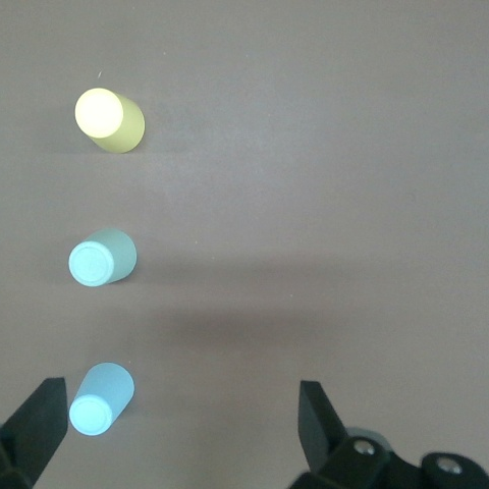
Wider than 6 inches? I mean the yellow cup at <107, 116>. No
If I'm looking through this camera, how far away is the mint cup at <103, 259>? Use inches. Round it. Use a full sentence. The mint cup at <103, 259> has a depth from the camera of 19 inches.
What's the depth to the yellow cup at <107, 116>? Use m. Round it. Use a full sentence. The range from the camera to the yellow cup at <107, 116> is 0.46 meters.
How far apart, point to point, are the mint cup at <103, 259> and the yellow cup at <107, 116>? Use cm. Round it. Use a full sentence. Between the mint cup at <103, 259> and the yellow cup at <107, 116>, the distance is 17 centimeters.
